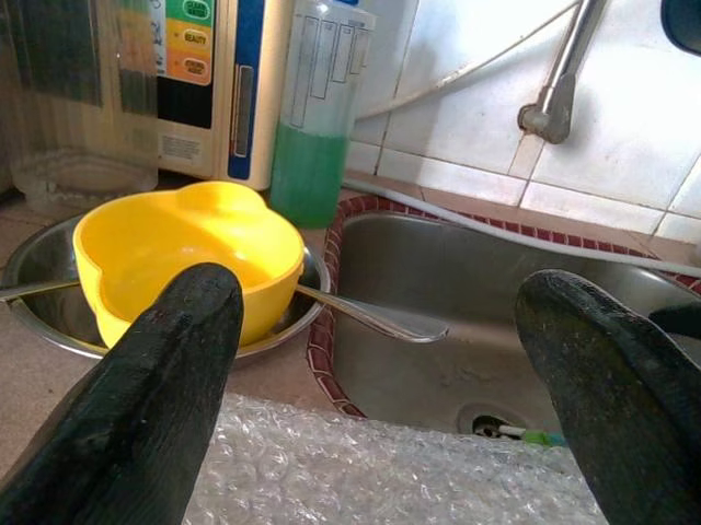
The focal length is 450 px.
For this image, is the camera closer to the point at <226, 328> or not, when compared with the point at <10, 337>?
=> yes
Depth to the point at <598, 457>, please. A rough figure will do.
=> around 0.08 metres
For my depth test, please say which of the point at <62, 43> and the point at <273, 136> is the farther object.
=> the point at <273, 136>
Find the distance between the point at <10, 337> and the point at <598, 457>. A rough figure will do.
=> around 0.25 metres
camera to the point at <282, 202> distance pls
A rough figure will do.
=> around 0.37 metres
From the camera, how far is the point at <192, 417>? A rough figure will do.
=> around 0.07 metres
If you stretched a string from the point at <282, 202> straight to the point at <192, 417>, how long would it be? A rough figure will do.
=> around 0.31 metres
